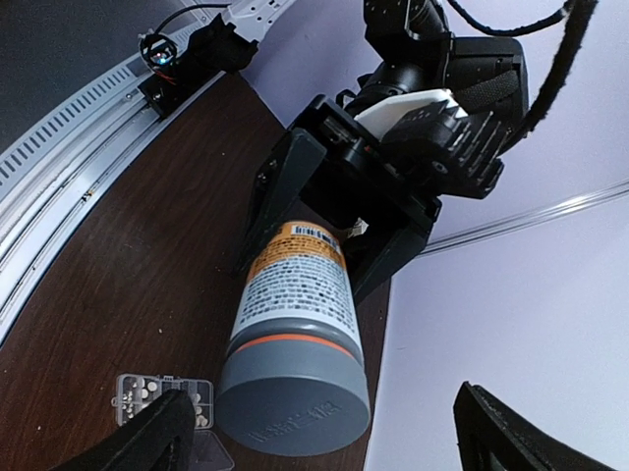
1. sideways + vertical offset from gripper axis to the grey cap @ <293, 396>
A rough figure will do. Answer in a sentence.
The end effector points straight at the grey cap @ <293, 396> after shifting 1 cm left and 1 cm up.
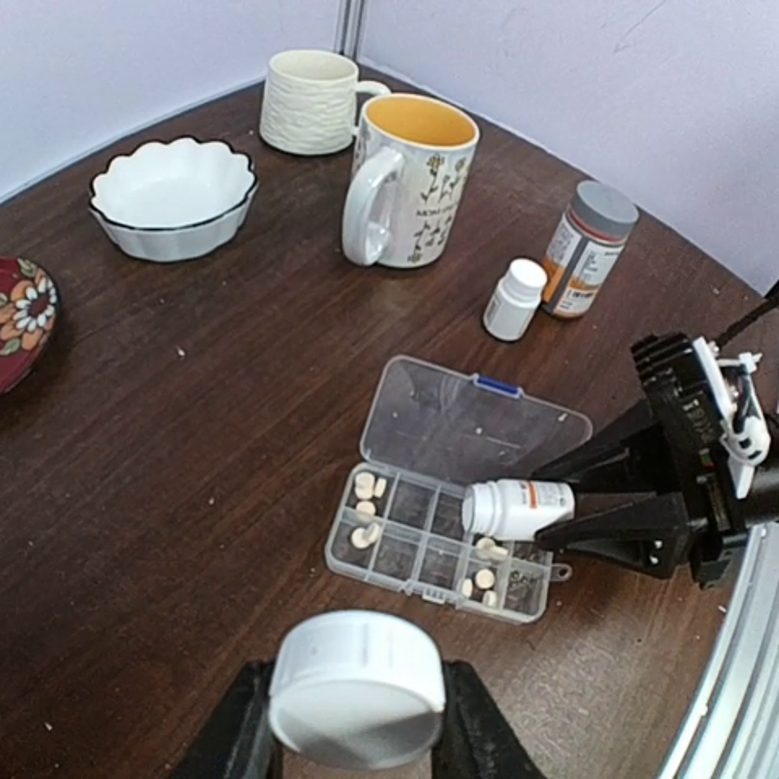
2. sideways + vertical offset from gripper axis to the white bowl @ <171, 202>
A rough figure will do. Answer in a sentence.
The end effector points straight at the white bowl @ <171, 202> after shifting 16 cm left and 7 cm up.
